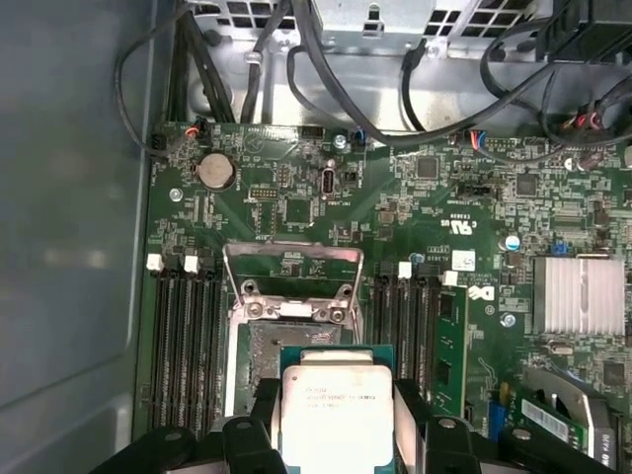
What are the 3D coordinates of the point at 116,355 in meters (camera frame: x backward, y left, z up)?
(-0.204, 0.104, -0.060)

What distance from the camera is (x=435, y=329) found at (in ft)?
0.704

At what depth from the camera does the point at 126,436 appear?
0.720 feet

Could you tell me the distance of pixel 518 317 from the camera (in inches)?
8.73

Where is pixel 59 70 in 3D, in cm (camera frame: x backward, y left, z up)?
(-14.9, 9.8, 6.6)

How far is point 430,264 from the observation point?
0.224 m

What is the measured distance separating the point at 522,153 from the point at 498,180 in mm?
23

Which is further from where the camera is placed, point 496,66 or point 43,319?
point 496,66

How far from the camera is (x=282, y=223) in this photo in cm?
22.7

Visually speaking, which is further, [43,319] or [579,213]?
[579,213]

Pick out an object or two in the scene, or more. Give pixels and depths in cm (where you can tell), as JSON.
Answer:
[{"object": "coin battery", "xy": [214, 170], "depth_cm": 22.3}, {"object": "finned silver heatsink", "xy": [578, 295], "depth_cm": 21.0}, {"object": "cover", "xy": [293, 251], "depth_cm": 22.6}, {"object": "socket", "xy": [287, 342]}]

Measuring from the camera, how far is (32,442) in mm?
147

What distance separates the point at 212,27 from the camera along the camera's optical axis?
0.239 m

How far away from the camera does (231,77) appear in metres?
0.250

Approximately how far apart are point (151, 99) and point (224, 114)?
0.139 ft

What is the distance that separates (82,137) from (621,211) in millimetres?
285

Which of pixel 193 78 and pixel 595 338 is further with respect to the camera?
pixel 193 78

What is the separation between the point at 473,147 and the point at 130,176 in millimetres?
195
